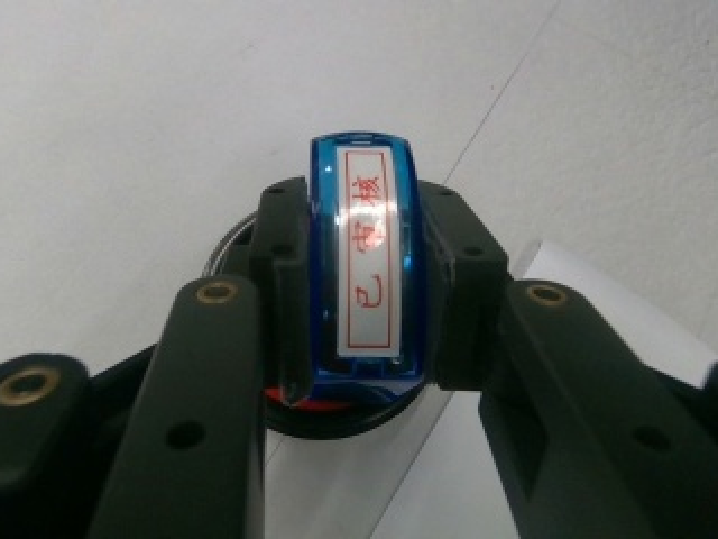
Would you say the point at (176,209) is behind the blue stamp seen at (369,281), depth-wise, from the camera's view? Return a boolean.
true
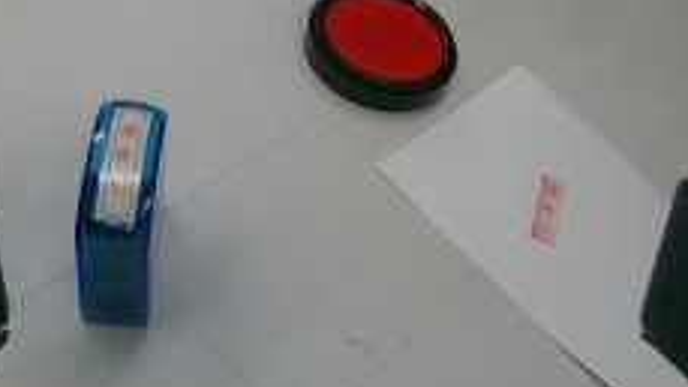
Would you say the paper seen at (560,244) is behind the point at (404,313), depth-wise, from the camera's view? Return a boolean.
true
